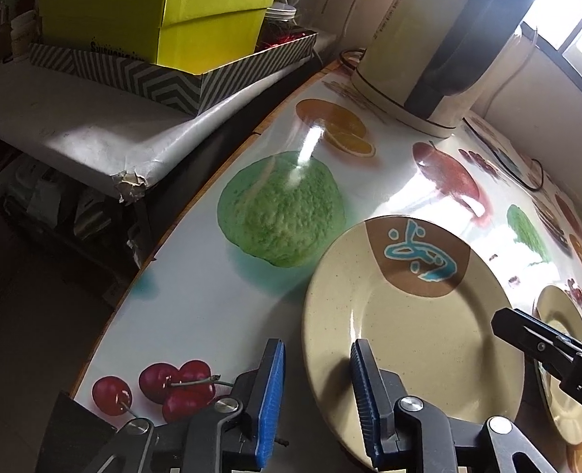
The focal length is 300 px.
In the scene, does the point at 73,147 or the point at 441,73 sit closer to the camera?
the point at 73,147

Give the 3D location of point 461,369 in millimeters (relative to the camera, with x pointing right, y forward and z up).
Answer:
(94, 134, -72)

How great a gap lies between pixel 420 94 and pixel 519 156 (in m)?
0.31

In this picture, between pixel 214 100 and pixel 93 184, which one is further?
pixel 214 100

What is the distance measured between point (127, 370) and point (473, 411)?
17.6cm

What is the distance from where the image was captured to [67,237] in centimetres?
39.8

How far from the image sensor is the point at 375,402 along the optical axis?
0.07 metres

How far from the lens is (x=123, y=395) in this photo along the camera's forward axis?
0.10 meters

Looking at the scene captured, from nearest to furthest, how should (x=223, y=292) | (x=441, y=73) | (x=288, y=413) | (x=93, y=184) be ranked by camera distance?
(x=288, y=413), (x=223, y=292), (x=93, y=184), (x=441, y=73)

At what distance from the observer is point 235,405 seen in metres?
0.07

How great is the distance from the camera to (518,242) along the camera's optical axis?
238 mm

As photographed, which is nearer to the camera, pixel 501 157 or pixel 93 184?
pixel 93 184

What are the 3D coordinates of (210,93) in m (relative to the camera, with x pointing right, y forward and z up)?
(-0.063, 0.205, 0.111)

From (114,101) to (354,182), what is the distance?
0.21 metres

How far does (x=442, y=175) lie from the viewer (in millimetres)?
252

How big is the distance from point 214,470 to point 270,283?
10.0cm

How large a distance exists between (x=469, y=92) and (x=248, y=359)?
32.6 centimetres

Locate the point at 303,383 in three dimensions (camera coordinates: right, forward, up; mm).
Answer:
(5, 121, -65)

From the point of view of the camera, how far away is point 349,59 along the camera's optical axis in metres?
0.37

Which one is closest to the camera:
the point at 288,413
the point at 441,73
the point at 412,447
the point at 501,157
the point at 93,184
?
the point at 412,447

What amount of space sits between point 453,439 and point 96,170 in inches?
8.67

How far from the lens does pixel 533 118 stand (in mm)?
407

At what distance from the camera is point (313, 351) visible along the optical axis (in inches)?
4.41
